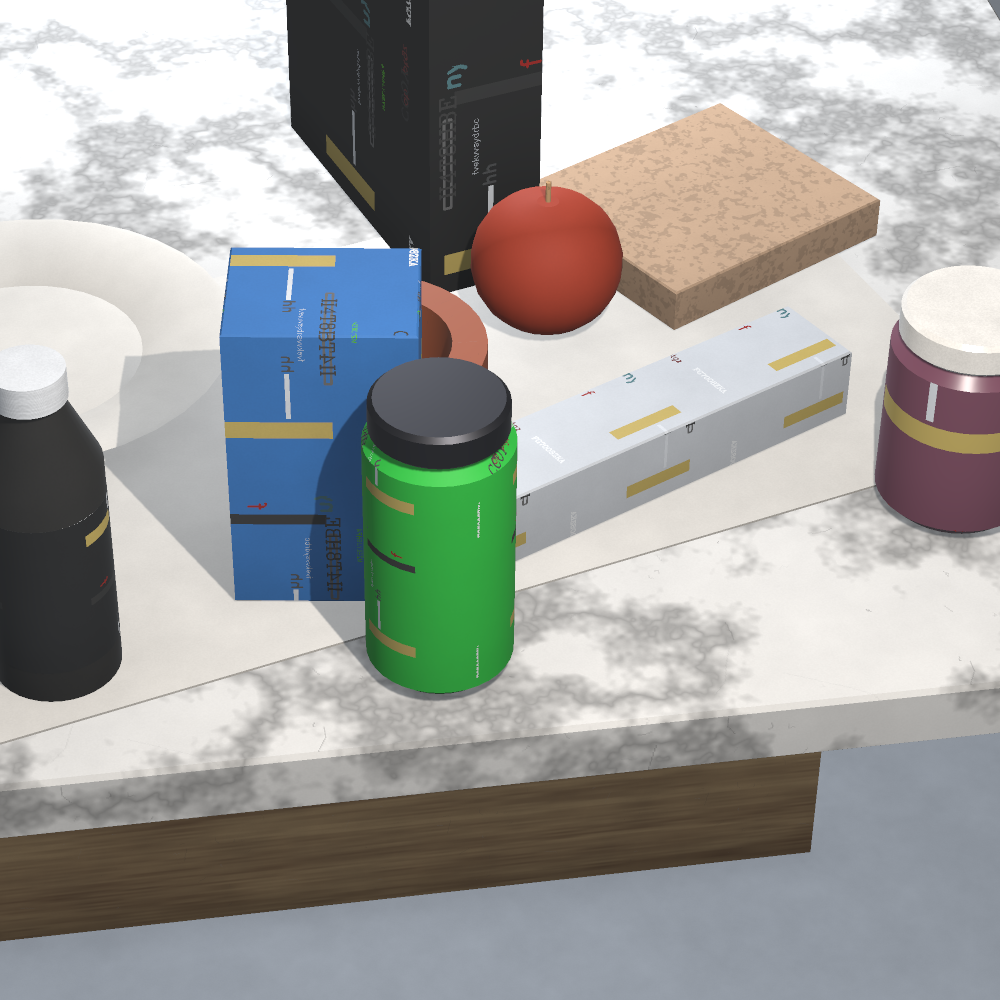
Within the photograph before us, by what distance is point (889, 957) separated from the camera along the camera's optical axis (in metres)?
2.197

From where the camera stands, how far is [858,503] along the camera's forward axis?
49.42 inches

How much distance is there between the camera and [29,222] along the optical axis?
139.5cm

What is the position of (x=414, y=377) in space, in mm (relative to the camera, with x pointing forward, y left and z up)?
(1102, 33, 47)

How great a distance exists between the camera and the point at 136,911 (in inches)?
86.78

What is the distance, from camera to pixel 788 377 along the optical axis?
126.6cm

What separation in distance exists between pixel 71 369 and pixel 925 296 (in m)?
0.391

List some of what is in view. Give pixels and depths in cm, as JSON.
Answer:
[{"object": "jar", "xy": [439, 524], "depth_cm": 109.2}, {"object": "bottle", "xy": [52, 537], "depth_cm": 109.7}]

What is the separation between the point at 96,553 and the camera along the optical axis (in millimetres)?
1117

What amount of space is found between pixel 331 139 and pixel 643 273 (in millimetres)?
189

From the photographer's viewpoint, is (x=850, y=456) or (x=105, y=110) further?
(x=105, y=110)

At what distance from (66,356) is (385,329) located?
10.21 inches

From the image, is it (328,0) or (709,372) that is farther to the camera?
(328,0)

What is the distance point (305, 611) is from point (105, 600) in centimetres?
9.5

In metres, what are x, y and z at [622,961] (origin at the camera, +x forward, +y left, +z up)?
(2.191, -0.093, -0.350)

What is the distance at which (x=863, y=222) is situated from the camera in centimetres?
140.6

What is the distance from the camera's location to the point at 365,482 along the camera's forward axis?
110.5 cm

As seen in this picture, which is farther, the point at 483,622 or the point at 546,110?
the point at 546,110
